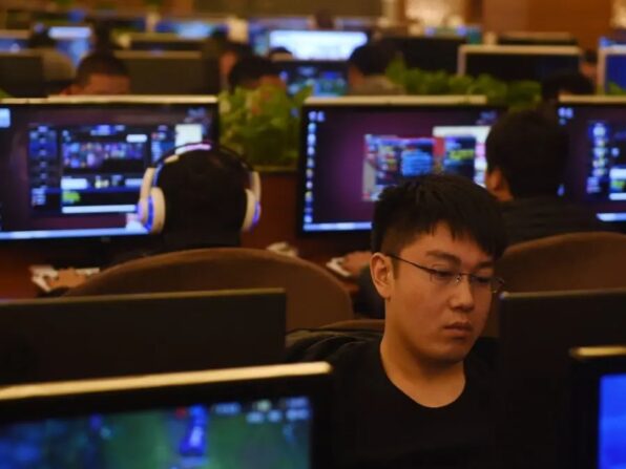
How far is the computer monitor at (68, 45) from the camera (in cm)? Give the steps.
Endpoints: (48, 33), (92, 33)
Actual size ~ 30.8 cm
Size in pixels = 92 - 48 = 44 px
Focal length ~ 2390 px
Distance = focal length * actual size / size in pixels = 2390 * 30.8 / 44 = 1673.0 cm
